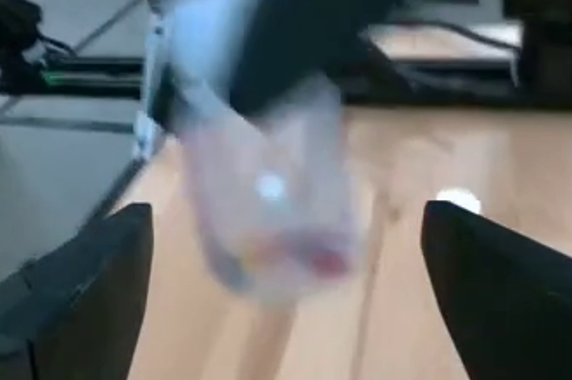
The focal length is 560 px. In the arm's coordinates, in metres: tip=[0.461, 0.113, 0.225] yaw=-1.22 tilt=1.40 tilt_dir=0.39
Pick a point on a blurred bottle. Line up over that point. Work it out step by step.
Blurred bottle: at (261, 197)
Spot straight below the gripper: (286, 222)
Gap right in the picture: about -0.005 m
Gap up in the picture: about 0.005 m
Picture right, in the arm's axes = (cos(yaw), sin(yaw)) = (cos(-1.22), sin(-1.22)) = (0.344, -0.939)
Picture up, in the arm's axes = (-sin(yaw), cos(yaw)) = (0.939, 0.344)
Move = gap right * picture right + gap up * picture up = -0.005 * (0.344, -0.939) + 0.005 * (0.939, 0.344) = (0.003, 0.006) m
Goal = tip + move = (0.461, 0.113) + (0.003, 0.006) = (0.464, 0.119) m
Length of the move = sqrt(0.003^2 + 0.006^2) = 0.007 m
Lined up already (within 0.02 m)? 0.007 < 0.02, so yes
